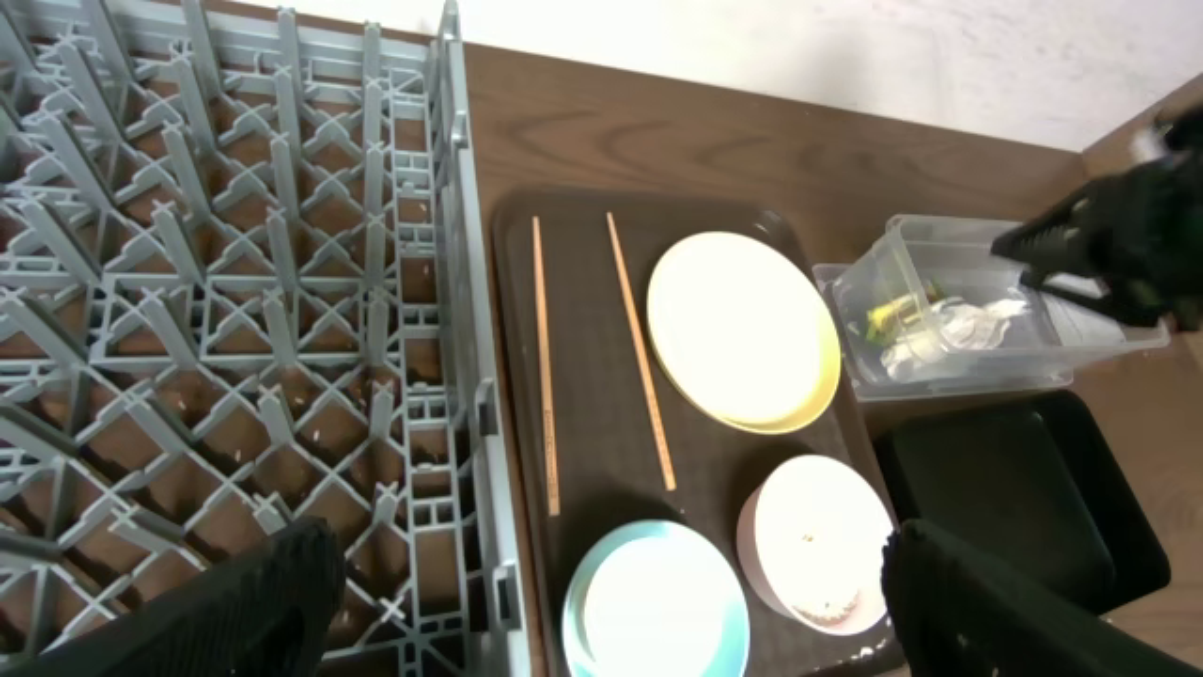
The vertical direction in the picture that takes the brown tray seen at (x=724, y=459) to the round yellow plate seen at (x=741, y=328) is up.
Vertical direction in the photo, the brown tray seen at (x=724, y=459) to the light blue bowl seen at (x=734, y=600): down.
